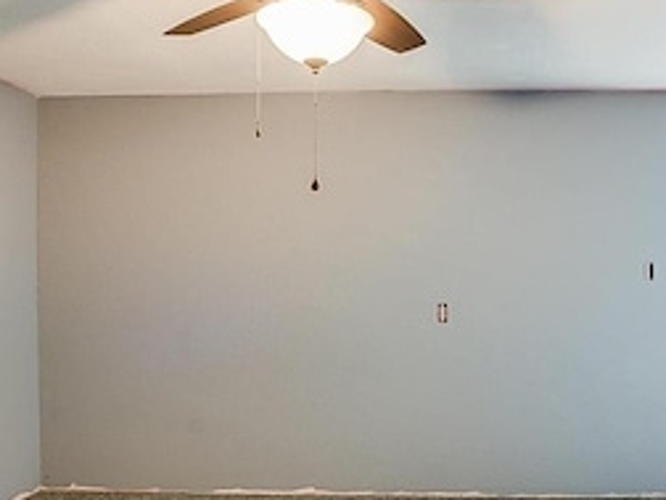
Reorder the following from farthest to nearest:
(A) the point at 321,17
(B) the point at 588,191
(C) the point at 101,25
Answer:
(B) the point at 588,191, (C) the point at 101,25, (A) the point at 321,17

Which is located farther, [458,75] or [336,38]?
[458,75]

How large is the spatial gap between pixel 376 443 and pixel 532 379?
976mm

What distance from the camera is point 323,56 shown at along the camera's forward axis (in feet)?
7.07

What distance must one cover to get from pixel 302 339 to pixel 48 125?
196 centimetres

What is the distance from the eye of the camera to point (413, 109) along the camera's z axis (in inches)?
177

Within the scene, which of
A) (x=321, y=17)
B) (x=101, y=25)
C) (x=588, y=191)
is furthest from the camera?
(x=588, y=191)

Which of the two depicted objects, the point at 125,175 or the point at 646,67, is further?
the point at 125,175

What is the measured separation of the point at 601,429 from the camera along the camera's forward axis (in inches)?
167

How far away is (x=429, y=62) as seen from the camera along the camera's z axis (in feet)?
12.5

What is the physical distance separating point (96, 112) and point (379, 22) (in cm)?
293

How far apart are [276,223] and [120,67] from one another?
1151mm

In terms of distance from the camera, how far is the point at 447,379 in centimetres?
441

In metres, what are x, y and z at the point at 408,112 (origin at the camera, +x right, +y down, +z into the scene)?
(0.45, -0.78, 4.51)

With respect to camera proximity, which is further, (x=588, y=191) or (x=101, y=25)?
(x=588, y=191)

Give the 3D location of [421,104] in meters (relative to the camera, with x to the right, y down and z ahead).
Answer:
(0.53, -0.83, 4.50)

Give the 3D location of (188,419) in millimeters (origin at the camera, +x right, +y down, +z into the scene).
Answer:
(-824, 1006, 4705)

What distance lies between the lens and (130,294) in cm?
479

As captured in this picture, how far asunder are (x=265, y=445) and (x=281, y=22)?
10.0ft

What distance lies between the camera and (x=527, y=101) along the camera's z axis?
439cm

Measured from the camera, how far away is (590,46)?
11.3 feet

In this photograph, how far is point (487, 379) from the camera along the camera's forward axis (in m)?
4.37

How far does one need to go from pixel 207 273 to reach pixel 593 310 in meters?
2.25
